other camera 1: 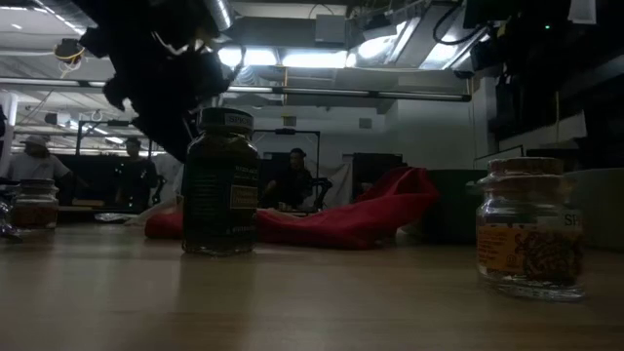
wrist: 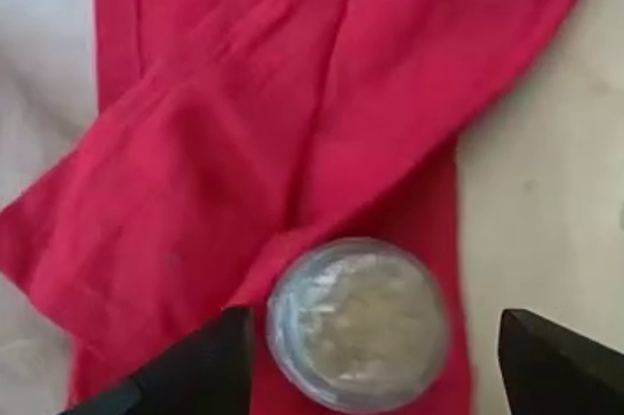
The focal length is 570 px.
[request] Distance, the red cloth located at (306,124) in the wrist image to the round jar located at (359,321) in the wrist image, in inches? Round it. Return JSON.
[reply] {"value_in": 3}
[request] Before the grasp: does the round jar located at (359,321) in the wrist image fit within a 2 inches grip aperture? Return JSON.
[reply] {"value": true}
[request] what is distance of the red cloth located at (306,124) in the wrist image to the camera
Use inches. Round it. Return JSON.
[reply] {"value_in": 7}
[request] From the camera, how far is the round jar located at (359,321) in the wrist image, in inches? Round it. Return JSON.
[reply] {"value_in": 5}
